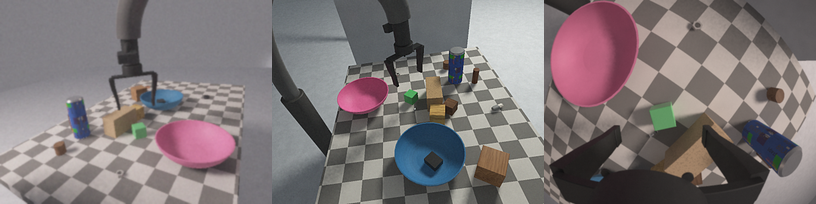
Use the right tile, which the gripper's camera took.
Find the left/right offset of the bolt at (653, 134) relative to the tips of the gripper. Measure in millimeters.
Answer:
left by 20 millimeters
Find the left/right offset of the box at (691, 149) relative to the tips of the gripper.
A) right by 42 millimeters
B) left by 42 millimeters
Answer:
A) right by 42 millimeters
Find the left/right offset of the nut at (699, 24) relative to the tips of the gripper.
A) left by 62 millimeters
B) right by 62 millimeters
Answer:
B) right by 62 millimeters
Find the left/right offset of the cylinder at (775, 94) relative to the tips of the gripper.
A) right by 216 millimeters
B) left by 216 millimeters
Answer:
A) right by 216 millimeters
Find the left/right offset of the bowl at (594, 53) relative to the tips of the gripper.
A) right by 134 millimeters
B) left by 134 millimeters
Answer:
B) left by 134 millimeters
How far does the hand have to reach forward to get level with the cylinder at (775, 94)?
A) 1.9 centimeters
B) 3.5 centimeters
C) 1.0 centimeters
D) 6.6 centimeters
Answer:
D) 6.6 centimeters
